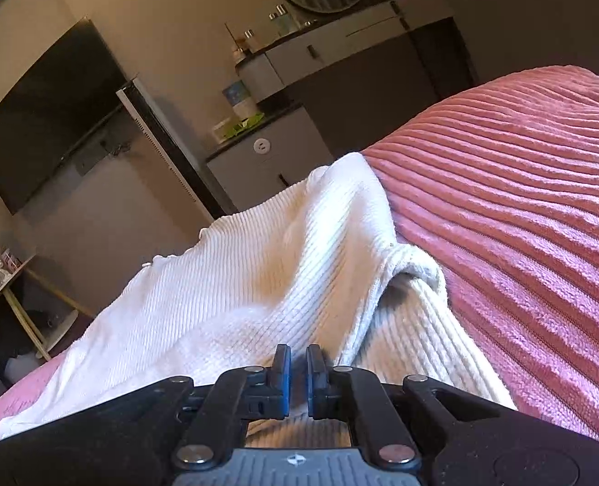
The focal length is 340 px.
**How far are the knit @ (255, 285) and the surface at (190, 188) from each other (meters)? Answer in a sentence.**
That's roughly 1.24 meters.

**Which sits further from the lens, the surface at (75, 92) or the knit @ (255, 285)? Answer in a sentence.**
The surface at (75, 92) is the more distant one.

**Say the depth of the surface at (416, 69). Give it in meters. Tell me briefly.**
About 1.49 meters from the camera.

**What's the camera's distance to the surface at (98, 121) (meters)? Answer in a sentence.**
I'd estimate 1.37 meters.

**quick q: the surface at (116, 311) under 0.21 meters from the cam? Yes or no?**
No

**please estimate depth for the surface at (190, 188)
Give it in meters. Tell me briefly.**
Close to 1.36 meters.

